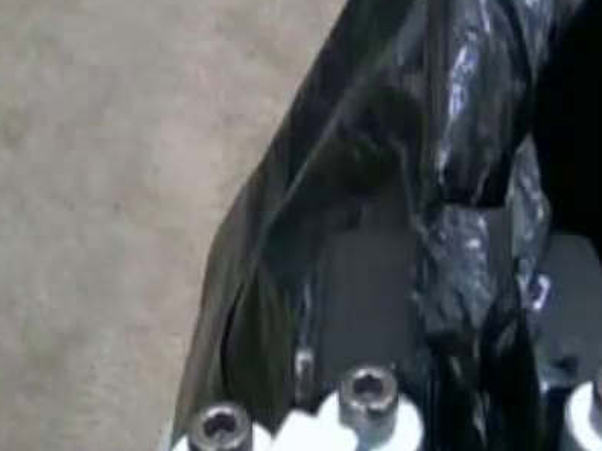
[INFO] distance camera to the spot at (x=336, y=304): 9 centimeters
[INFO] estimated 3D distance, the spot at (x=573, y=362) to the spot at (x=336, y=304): 3 centimeters
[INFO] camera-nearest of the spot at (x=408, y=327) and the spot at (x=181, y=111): The spot at (x=408, y=327)
